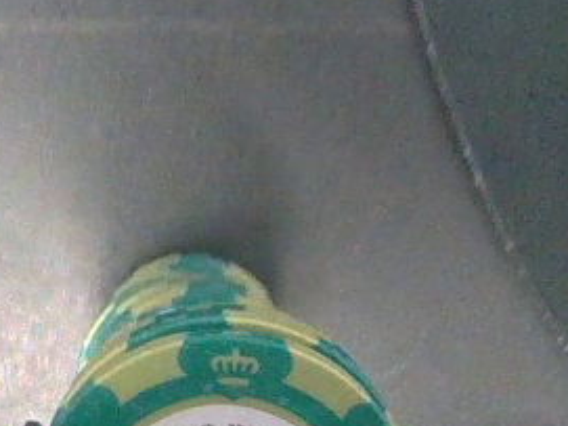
What depth would a depth sensor at the camera report for point column 110, row 66? In inches, please.
=> about 6.6 inches
Compare point column 223, row 290 with point column 302, row 349: which one is closer to the camera?
=> point column 302, row 349
How much deeper does point column 307, row 196 sit in the image than point column 319, row 376? In inches, please.
=> about 3.6 inches
camera distance: point column 78, row 43 less than point column 143, row 338?
=> no
If you measured straight from point column 307, row 196 to point column 319, row 376 with a ruler, what would you get? In inches, please.
=> about 3.7 inches
